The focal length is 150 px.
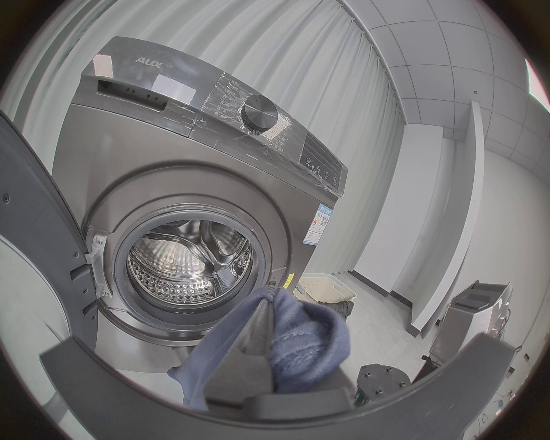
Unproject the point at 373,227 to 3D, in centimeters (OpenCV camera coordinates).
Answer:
(155.0, 12.9, 207.2)

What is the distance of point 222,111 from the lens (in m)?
0.178

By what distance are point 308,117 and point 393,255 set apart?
217.2cm

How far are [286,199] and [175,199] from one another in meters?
0.202

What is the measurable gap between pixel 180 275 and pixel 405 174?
292.5 centimetres

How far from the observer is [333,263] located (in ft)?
5.716

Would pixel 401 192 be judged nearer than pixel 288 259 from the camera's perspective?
No

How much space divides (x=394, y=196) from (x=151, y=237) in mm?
2777

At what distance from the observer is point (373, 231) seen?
2097 millimetres

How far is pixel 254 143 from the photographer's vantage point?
22.3cm

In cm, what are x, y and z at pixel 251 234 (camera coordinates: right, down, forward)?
(-4.7, 3.0, 28.9)

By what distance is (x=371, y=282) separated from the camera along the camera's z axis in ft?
6.388

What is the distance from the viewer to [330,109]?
92.7 cm

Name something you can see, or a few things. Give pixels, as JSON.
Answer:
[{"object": "cloth", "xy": [312, 343]}]

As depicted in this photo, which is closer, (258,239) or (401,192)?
(258,239)

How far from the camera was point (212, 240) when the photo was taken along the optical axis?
55.0cm

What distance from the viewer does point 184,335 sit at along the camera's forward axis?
0.281 meters

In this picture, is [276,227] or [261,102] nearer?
[261,102]
